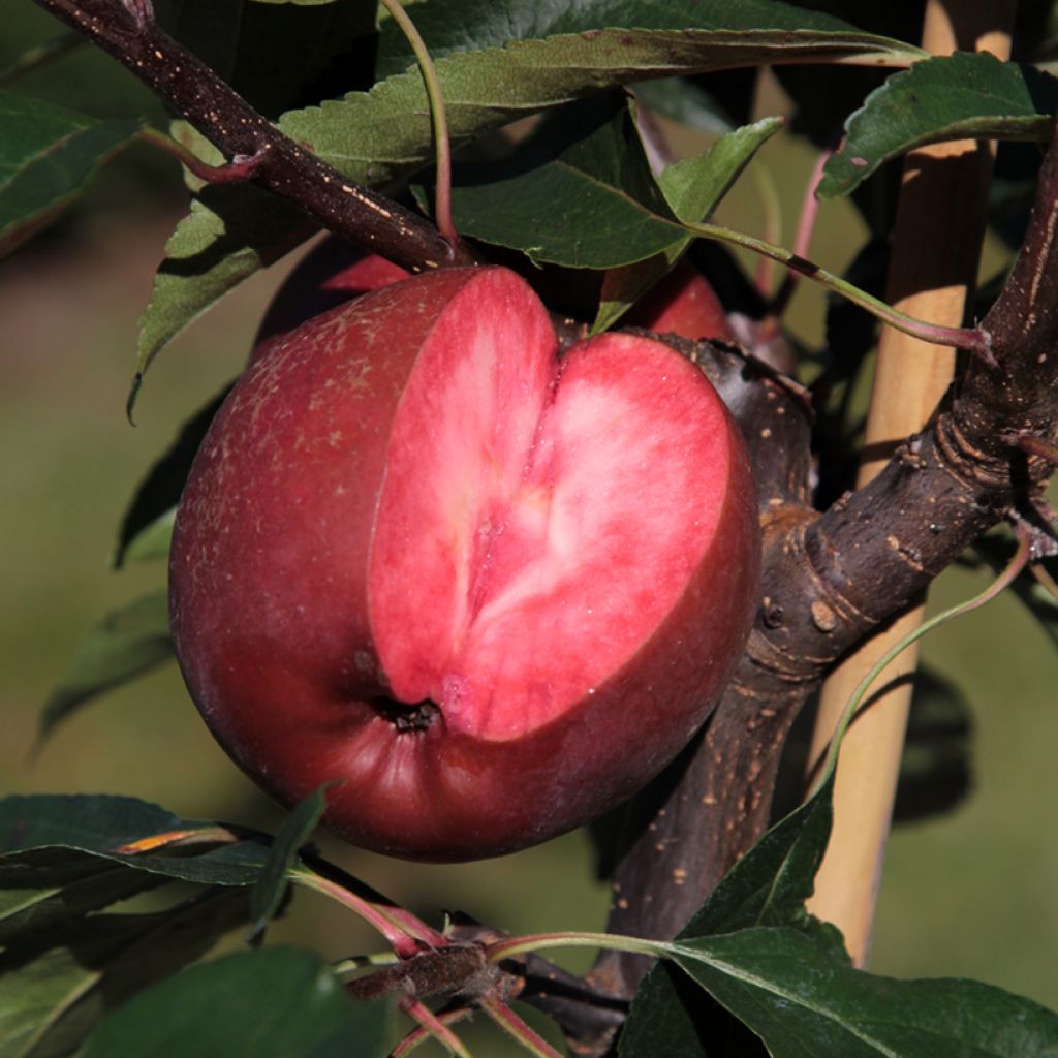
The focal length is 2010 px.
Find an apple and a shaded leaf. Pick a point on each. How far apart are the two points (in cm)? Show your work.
Apple: at (463, 568), depth ≈ 24.0 cm
Shaded leaf: at (560, 69), depth ≈ 25.7 cm
Offset in the image plane ≈ 6.5 cm
Depth offset = 25.7 - 24.0 = 1.7 cm
Total distance = √(offset in the image plane² + depth offset²) = √(6.5² + 1.7²) = 6.7 cm
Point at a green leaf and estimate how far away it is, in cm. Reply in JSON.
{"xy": [572, 192], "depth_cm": 27.1}
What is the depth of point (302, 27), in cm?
27.9
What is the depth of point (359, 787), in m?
0.241
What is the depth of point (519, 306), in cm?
25.3
